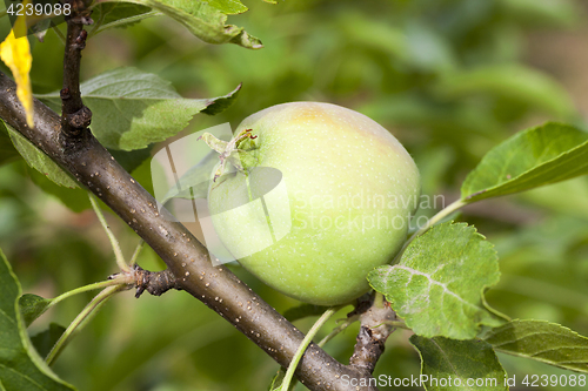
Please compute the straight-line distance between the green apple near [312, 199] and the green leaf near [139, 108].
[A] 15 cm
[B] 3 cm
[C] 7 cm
C
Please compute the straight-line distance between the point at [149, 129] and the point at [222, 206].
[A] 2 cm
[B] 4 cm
B
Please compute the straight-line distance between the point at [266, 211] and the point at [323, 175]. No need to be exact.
2 cm
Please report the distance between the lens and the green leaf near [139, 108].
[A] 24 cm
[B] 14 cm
A
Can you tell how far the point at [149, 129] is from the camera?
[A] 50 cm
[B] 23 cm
B
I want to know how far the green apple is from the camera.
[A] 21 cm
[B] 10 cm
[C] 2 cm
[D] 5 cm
A
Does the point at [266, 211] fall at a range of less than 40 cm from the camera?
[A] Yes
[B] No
A
